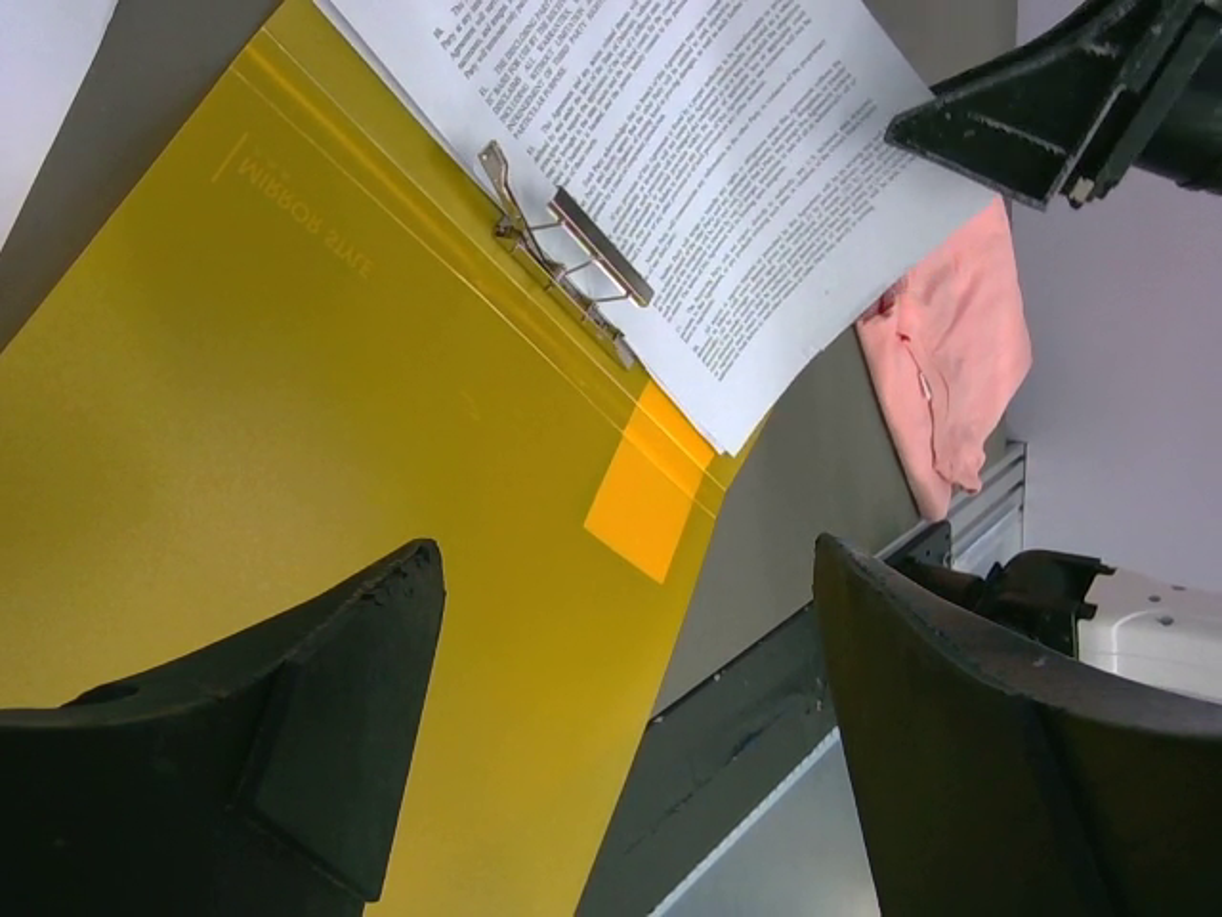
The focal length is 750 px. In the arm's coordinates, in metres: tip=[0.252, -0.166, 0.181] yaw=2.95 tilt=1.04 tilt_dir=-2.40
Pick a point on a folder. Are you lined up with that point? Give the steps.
Folder: pixel (294, 371)
Where the gripper would land if it went straight down: (317, 482)
Gap right in the image ≈ -0.006 m
Gap up in the image ≈ 0.038 m
Image right, in the arm's axes = (cos(yaw), sin(yaw)) = (cos(2.95), sin(2.95)) = (-0.982, 0.190)
Image up, in the arm's axes = (-sin(yaw), cos(yaw)) = (-0.190, -0.982)
Move = gap right × image right + gap up × image up = -0.006 × (-0.982, 0.190) + 0.038 × (-0.190, -0.982) = (-0.001, -0.038) m
Target = tip + move = (0.252, -0.166) + (-0.001, -0.038) = (0.251, -0.204) m
Distance to move = √((-0.001)² + (-0.038)²) = 0.038 m
Lined up (within 0.02 m)? 0.038 ≥ 0.02, so no
